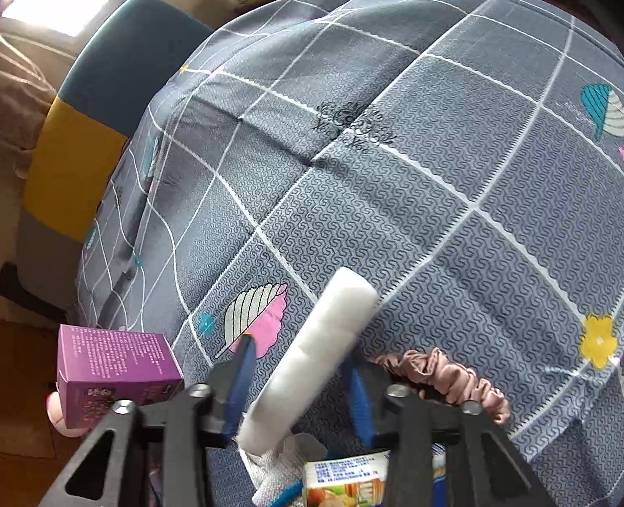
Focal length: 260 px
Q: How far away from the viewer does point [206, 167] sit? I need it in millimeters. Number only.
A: 257
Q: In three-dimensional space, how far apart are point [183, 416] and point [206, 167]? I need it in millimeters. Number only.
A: 257
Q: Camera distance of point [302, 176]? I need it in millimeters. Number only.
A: 187
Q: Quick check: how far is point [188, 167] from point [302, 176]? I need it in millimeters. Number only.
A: 168
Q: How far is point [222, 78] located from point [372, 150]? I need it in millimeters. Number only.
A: 208
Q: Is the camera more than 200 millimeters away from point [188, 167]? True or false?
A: true
